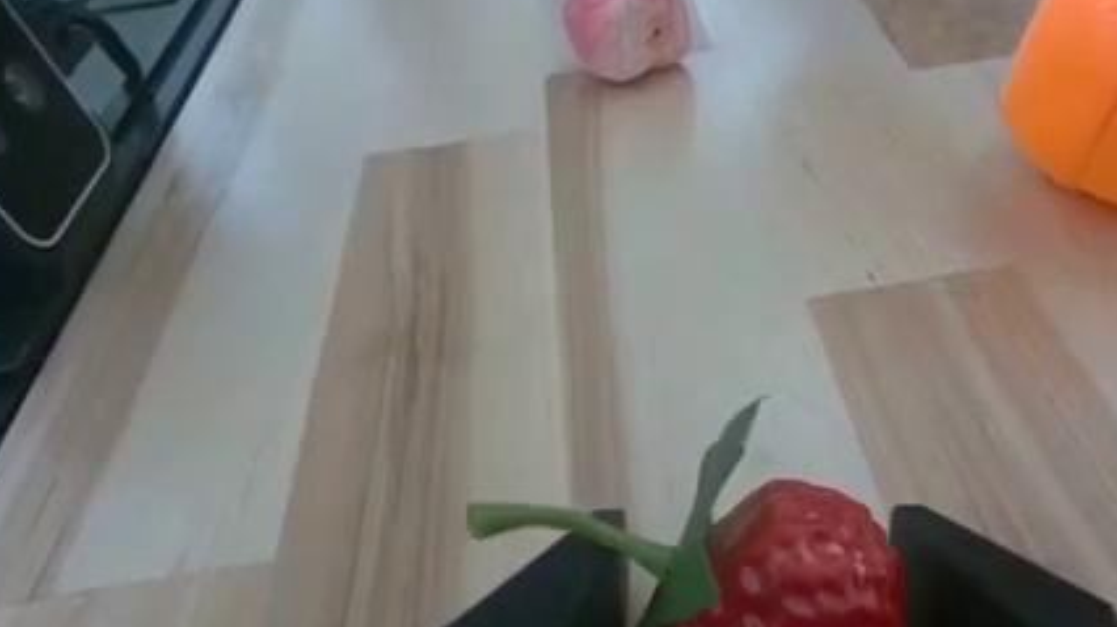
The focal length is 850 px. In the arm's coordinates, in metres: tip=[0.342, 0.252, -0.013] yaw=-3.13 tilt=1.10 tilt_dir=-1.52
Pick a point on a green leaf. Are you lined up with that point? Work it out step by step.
Green leaf: pixel (683, 546)
Going straight down, the gripper lands at: (763, 540)
Gap right in the picture ~ -0.009 m
Gap up in the picture ~ -0.009 m
Picture right, in the arm's axes = (cos(yaw), sin(yaw)) = (cos(-3.13), sin(-3.13)) = (-1.000, -0.012)
Picture up, in the arm's axes = (-sin(yaw), cos(yaw)) = (0.012, -1.000)
Move = gap right * picture right + gap up * picture up = -0.009 * (-1.000, -0.012) + (-0.009) * (0.012, -1.000) = (0.009, 0.009) m
New position = tip + move = (0.342, 0.252) + (0.009, 0.009) = (0.351, 0.261) m
Distance to move = sqrt(0.009**2 + 0.009**2) = 0.013 m
Lined up (within 0.02 m)? 0.013 < 0.02, so yes
